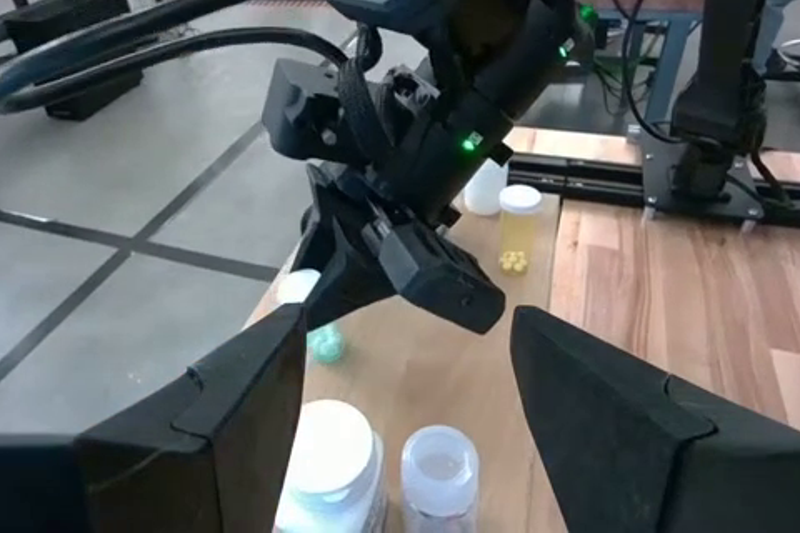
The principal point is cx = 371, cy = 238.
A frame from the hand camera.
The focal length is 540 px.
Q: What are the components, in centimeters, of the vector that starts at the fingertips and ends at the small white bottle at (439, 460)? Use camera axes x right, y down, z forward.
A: 1.9, 7.5, 11.7
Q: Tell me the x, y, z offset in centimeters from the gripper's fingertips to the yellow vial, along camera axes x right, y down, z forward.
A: 9.2, -4.5, 25.6
